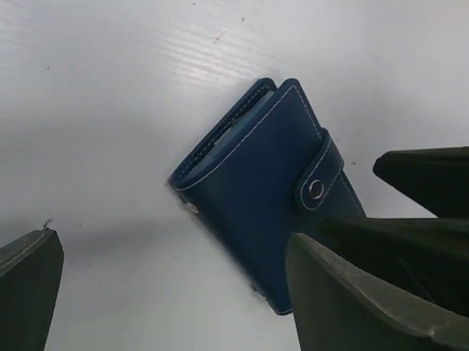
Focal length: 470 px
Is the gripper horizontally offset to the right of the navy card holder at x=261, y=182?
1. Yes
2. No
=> 2.
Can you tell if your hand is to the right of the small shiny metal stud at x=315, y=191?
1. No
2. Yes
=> 1.
